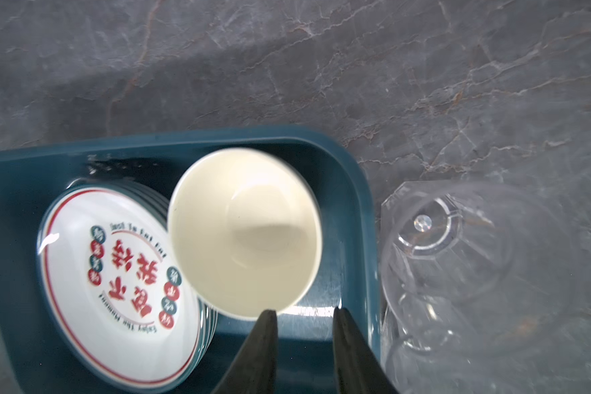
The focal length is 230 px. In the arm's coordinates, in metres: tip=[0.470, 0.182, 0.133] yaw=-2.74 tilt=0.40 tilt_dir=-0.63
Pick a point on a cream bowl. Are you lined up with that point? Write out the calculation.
Cream bowl: pixel (245, 231)
Going straight down, the gripper lands at: (318, 263)
Error right in the image ≈ -0.073 m
Error up in the image ≈ 0.003 m
Image right, in the arm's axes = (cos(yaw), sin(yaw)) = (cos(-2.74), sin(-2.74)) = (-0.920, -0.391)
Image up, in the arm's axes = (-sin(yaw), cos(yaw)) = (0.391, -0.920)
Move = error right * image right + error up * image up = -0.073 * (-0.920, -0.391) + 0.003 * (0.391, -0.920) = (0.068, 0.026) m
Goal = tip + move = (0.470, 0.182) + (0.068, 0.026) = (0.538, 0.208) m
Distance to move = sqrt(0.068^2 + 0.026^2) = 0.073 m
Lined up (within 0.02 m)? 0.073 >= 0.02, so no
